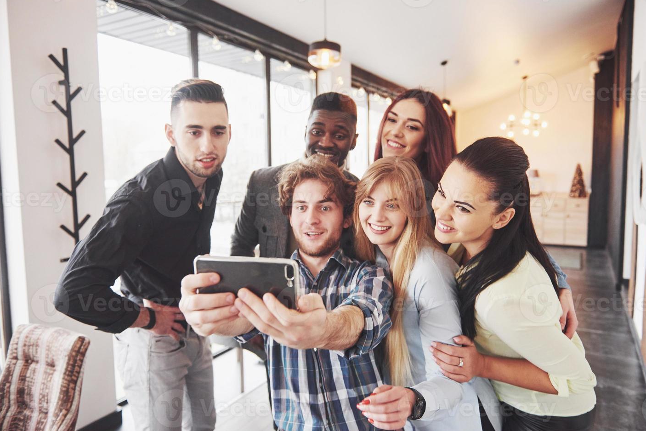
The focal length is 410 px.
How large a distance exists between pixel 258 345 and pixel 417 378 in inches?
27.9

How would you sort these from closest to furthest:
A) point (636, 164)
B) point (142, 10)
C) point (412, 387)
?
point (412, 387), point (142, 10), point (636, 164)

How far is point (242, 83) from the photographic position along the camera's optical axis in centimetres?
446

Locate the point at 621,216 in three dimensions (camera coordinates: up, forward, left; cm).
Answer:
(-1, 558, -412)

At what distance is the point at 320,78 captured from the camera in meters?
5.77

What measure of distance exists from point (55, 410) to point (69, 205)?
129cm

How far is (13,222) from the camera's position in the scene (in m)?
2.28

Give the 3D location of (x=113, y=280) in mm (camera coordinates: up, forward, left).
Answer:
(-234, 1462, 748)

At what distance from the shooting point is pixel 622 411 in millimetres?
2871

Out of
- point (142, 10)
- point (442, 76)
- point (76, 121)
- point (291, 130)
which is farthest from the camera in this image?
point (442, 76)

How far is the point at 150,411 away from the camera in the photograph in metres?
1.68

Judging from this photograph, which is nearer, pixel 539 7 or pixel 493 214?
pixel 493 214

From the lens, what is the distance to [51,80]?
2319 mm

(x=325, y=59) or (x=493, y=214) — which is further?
(x=325, y=59)

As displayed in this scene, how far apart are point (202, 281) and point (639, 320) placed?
4.31m

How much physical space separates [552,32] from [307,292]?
6933 mm

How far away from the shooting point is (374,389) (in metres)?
1.18

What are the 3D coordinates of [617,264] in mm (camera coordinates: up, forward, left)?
(-688, 5654, -4113)

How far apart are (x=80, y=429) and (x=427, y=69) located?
21.8ft

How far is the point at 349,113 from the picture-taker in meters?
1.90

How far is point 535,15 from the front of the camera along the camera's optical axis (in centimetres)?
544

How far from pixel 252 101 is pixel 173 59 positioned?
138 cm

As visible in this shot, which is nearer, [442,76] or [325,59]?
[325,59]
